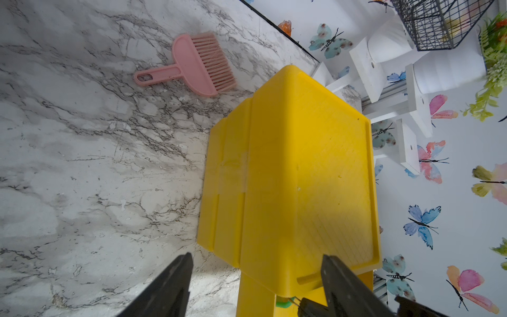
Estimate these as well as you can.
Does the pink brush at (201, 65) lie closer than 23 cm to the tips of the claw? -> no
